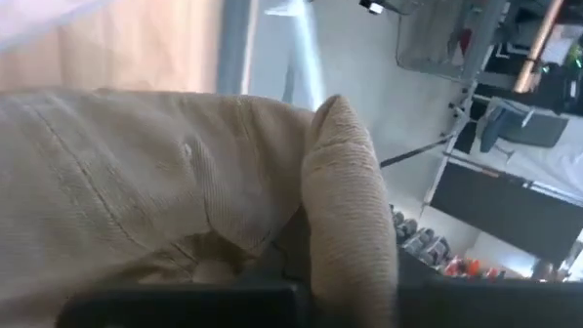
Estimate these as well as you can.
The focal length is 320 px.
Give me the range from the camera to the spot at (108, 36).
=> 0.241 meters
Give me the range from the camera to the spot at (333, 52).
=> 1.751 meters
Give me the range from the camera to the spot at (351, 45).
=> 1.832 meters
Give me the range from the camera to the spot at (297, 242).
=> 0.075 meters
Give me the range from the camera to the spot at (130, 84).
=> 0.265 meters
Give me the range from the camera to the spot at (357, 274).
=> 0.064 meters
